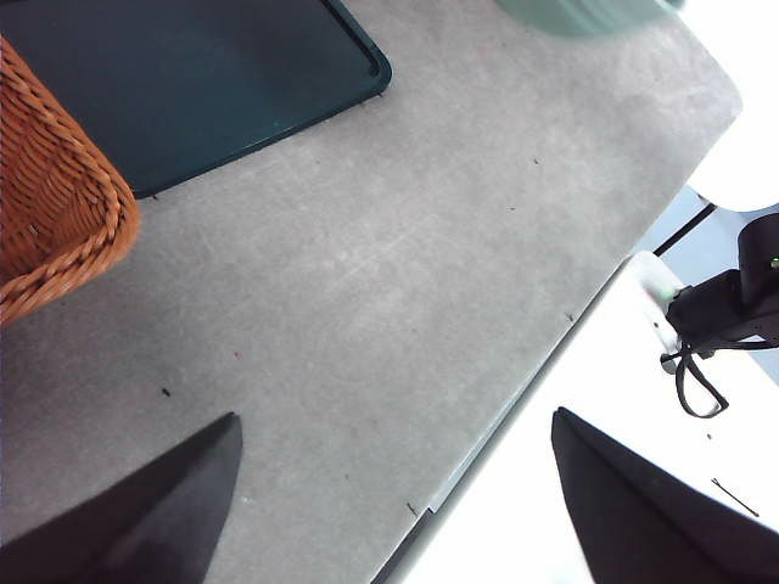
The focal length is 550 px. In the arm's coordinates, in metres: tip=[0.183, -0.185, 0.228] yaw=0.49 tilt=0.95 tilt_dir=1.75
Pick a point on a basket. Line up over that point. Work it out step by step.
Basket: at (55, 207)
Spot straight below the gripper: (241, 536)
Gap right in the image ~ -0.121 m
Gap up in the image ~ 0.144 m
Image right, in the arm's axes = (cos(yaw), sin(yaw)) = (cos(0.49), sin(0.49)) = (0.882, 0.471)
Image up, in the arm's axes = (-sin(yaw), cos(yaw)) = (-0.471, 0.882)
Move = gap right * image right + gap up * image up = -0.121 * (0.882, 0.471) + 0.144 * (-0.471, 0.882) = (-0.175, 0.070) m
Goal = tip + move = (0.183, -0.185) + (-0.175, 0.070) = (0.008, -0.115) m
Distance to move = sqrt((-0.175)**2 + 0.070**2) = 0.188 m
Lined up before moving (within 0.02 m)? 0.188 >= 0.02, so no
